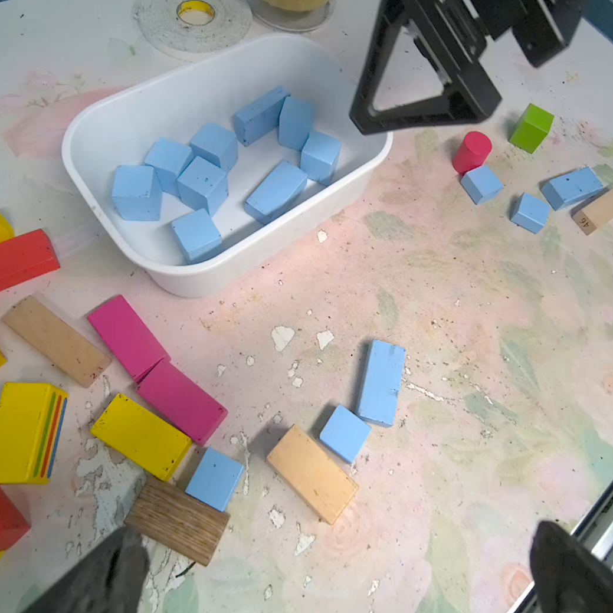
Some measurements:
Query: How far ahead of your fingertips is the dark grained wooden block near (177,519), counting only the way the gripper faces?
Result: approx. 10.5 cm
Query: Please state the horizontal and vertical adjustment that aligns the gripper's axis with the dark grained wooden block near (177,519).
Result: left 10.0 cm, down 14.0 cm
